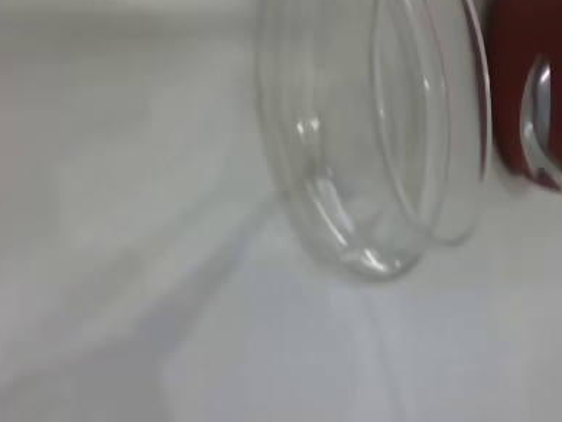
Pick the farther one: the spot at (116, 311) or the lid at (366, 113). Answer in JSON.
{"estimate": "lid at (366, 113)"}
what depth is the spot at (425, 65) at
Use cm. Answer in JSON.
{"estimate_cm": 27.2}
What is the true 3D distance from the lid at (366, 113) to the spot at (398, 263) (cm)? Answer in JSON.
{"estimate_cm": 4.5}
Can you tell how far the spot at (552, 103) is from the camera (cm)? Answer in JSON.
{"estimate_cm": 29.6}
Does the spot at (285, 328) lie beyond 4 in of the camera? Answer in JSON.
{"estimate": true}
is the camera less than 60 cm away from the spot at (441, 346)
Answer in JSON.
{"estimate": true}
